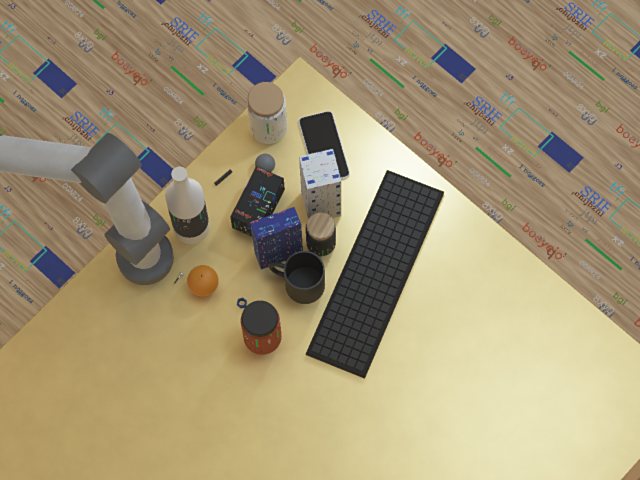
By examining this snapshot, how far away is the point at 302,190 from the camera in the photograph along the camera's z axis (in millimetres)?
3864

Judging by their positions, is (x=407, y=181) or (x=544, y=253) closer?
(x=407, y=181)

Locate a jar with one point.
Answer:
[267, 113]

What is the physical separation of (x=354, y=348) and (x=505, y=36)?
1334mm

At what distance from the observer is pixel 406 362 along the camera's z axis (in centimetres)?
379.3

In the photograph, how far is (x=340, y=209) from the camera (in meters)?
3.860

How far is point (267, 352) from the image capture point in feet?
12.423

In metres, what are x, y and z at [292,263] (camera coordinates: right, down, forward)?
(-0.056, 0.048, 3.811)

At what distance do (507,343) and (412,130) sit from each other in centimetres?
106.3

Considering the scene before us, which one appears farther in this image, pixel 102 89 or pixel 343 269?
pixel 102 89

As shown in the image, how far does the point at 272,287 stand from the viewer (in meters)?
3.850

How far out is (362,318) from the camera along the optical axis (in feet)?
12.491

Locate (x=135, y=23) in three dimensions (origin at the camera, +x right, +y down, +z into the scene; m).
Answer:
(-0.477, -0.559, 4.847)

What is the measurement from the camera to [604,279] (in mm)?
4598

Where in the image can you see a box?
(321, 183)

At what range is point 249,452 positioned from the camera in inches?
147.06

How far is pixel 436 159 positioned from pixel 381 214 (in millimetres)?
857

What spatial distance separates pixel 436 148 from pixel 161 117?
70.1 centimetres
